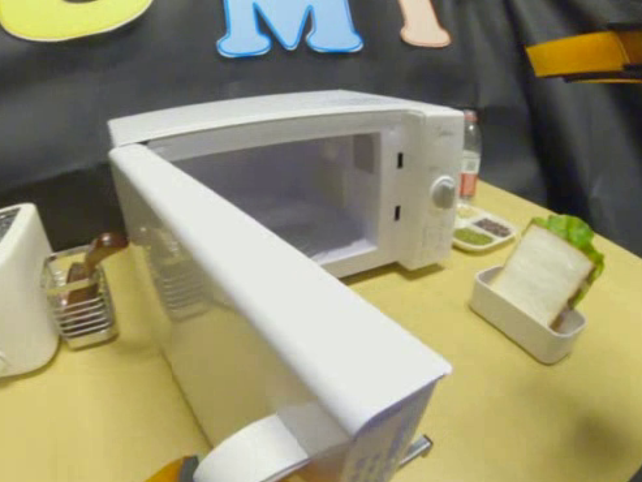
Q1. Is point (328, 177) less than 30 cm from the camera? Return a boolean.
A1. False

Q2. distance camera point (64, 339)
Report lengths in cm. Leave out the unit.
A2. 43.7

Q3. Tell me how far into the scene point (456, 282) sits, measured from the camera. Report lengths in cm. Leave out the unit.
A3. 62.2

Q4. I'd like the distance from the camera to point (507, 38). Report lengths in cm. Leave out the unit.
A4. 105.9

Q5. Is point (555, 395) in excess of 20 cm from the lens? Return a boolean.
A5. True

